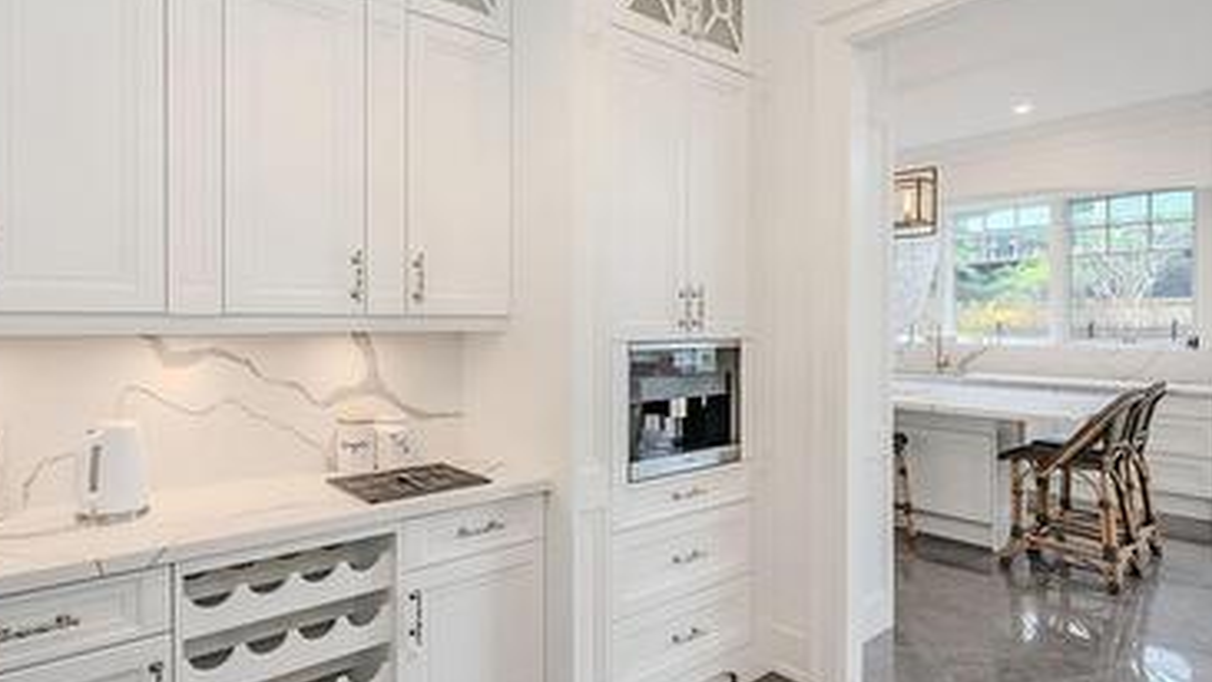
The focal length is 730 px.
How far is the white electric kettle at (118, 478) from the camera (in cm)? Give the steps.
Opposite edges: (113, 420), (113, 523)
True size ≈ 24.8 cm
Apparent size = 523 − 420 = 103 px
Distance = focal length × true size / apparent size = 730 × 24.8 / 103 = 175.8 cm
